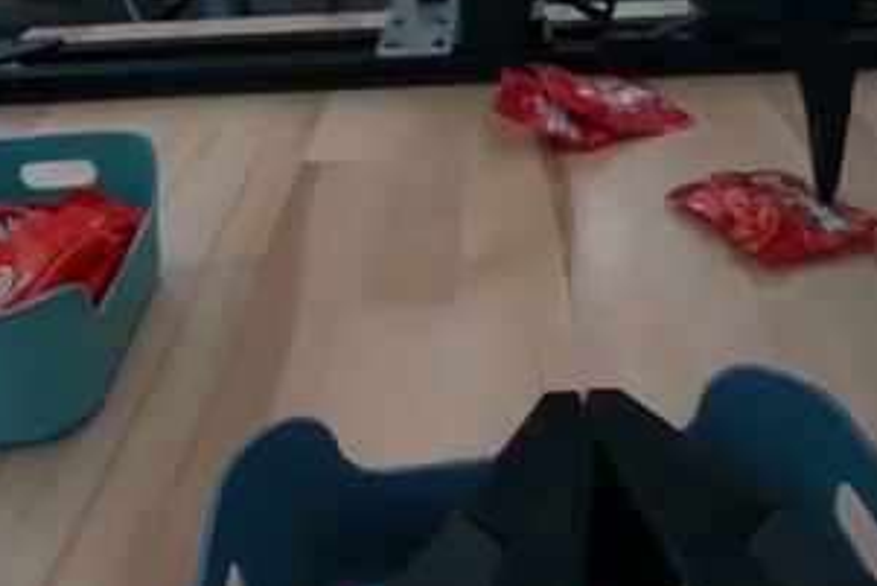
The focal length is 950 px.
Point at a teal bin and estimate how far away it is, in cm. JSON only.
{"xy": [42, 351], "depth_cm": 30.9}
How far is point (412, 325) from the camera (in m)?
0.385
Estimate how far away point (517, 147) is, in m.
0.533
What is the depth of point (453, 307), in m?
0.394
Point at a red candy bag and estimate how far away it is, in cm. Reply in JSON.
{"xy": [616, 103], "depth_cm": 54.2}
